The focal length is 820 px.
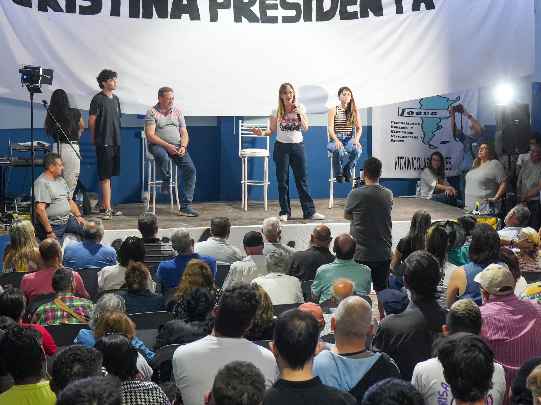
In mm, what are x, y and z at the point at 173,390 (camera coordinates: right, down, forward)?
(-382, 744, 3273)

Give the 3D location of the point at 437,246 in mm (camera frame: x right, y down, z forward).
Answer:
(1071, 282, 5253)

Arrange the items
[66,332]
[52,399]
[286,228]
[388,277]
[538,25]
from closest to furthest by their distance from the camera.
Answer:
[52,399], [66,332], [388,277], [286,228], [538,25]

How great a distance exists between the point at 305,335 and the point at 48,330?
1725mm

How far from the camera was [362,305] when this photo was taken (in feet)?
10.1

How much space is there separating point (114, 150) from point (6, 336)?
6156 mm

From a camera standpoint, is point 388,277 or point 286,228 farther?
point 286,228

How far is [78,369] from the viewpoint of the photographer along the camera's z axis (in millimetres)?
2677

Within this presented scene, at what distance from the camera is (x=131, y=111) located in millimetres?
9350

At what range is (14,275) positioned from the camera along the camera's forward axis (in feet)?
17.5

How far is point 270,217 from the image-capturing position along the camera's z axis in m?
6.86

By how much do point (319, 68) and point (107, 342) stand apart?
7052 millimetres

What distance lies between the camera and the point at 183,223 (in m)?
8.68

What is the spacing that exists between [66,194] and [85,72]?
6.81ft

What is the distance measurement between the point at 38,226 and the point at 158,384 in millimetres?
4251

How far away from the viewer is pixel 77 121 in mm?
8796

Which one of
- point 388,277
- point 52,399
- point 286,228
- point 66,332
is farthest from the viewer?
point 286,228

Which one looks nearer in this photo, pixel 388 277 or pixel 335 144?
pixel 388 277

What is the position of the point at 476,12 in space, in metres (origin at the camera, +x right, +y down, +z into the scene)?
(2.50, -2.31, 9.91)

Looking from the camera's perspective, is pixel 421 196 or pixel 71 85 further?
pixel 421 196

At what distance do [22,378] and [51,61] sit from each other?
6666 millimetres

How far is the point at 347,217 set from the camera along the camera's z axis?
643cm

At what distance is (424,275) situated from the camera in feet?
12.4
